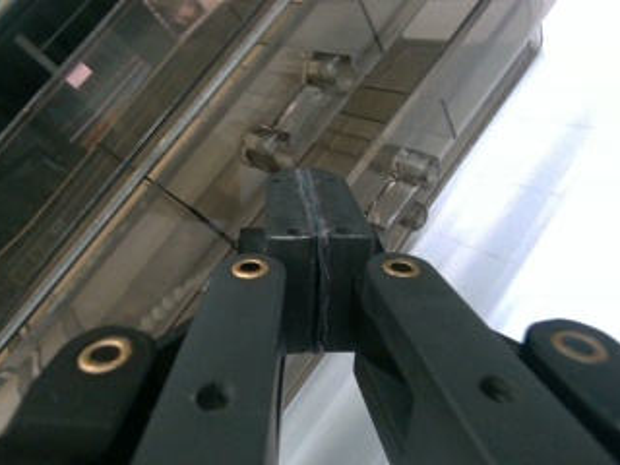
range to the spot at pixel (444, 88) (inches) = 6.0
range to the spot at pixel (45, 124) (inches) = 7.0
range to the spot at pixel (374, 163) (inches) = 5.5
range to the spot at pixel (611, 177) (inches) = 5.9
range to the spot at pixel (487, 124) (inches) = 7.2
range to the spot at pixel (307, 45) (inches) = 4.2
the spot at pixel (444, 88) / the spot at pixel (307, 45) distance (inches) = 2.6
